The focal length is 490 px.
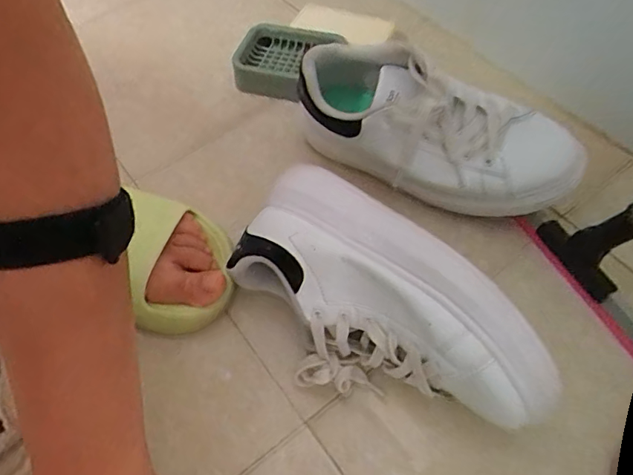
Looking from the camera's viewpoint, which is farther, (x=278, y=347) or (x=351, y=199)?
(x=278, y=347)

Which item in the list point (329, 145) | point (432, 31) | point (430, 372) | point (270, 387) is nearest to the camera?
point (430, 372)

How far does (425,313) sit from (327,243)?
87 mm

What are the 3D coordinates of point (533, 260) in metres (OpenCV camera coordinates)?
(0.190, 0.020, 0.430)

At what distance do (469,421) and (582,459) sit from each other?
8.2cm

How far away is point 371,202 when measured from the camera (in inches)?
14.45

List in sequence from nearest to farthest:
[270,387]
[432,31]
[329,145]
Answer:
[270,387] → [329,145] → [432,31]

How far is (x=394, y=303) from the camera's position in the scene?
0.336 metres

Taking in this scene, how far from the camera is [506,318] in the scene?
30.6cm

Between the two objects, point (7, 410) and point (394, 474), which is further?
point (394, 474)

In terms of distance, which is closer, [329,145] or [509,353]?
[509,353]

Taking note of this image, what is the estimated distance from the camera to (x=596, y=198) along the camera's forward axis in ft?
1.658

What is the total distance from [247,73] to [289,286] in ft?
1.005

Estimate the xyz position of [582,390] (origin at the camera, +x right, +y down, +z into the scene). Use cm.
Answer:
(20.6, 11.9, 38.0)

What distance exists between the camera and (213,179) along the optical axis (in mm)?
506

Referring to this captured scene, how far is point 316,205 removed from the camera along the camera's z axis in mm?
383

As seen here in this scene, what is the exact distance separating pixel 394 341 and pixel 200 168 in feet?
0.934

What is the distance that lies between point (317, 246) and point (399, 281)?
6.7 centimetres

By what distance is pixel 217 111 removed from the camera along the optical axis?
57.0 cm

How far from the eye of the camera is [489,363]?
0.306m

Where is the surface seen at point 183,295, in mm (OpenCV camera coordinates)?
(-109, 47, 401)

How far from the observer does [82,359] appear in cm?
22.4

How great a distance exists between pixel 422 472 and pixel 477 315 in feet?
0.425
